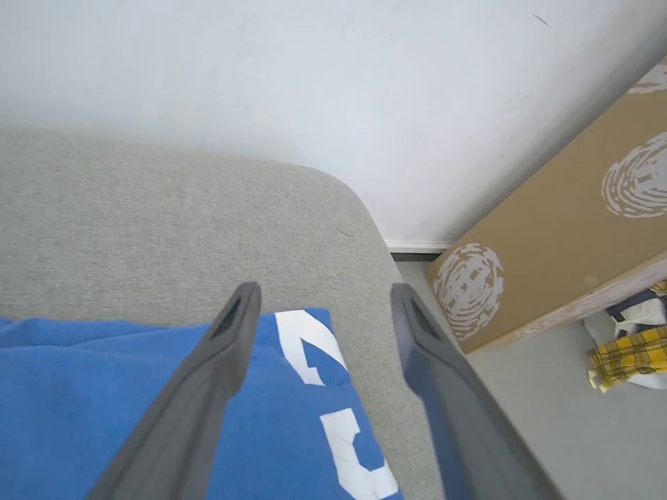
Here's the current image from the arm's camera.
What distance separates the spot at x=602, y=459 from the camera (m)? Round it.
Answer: It's 0.73 meters away.
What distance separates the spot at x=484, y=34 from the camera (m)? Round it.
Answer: About 0.44 meters from the camera.
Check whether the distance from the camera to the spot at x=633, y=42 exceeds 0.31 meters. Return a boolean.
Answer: true
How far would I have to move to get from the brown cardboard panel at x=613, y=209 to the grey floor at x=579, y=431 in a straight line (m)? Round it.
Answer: I'd say 0.54 meters.
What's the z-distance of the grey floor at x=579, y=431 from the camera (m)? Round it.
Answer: The grey floor at x=579, y=431 sits about 0.76 meters away.
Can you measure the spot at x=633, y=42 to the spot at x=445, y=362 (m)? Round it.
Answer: 0.68 meters
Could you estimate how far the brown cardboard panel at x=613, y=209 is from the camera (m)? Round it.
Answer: Around 0.56 meters.
